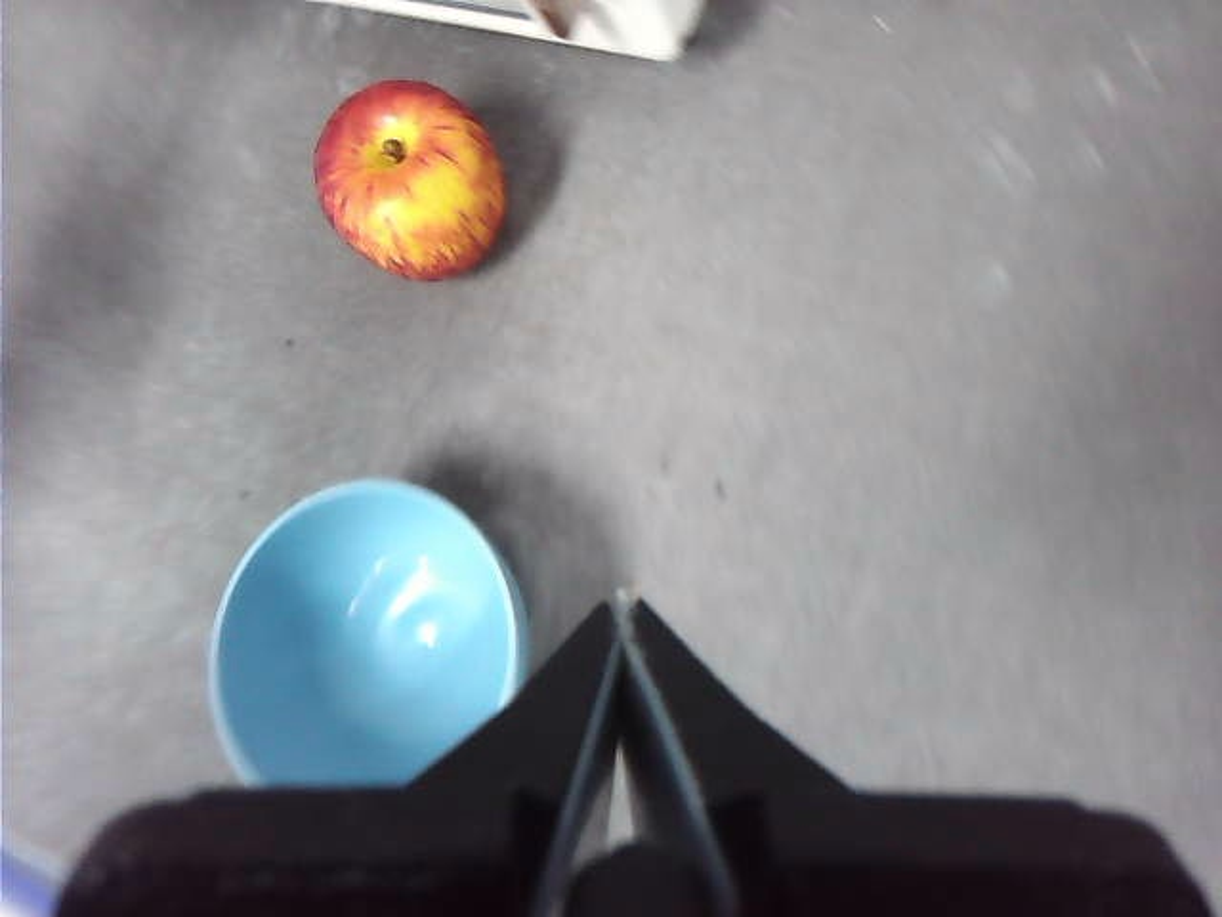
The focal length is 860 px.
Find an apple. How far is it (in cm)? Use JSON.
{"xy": [411, 176], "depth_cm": 33.2}
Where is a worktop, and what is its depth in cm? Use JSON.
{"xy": [919, 383], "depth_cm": 32.5}
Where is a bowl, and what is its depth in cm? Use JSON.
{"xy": [363, 640], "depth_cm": 36.7}
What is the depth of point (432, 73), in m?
0.413
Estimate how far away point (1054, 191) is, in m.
0.322
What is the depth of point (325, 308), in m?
0.406
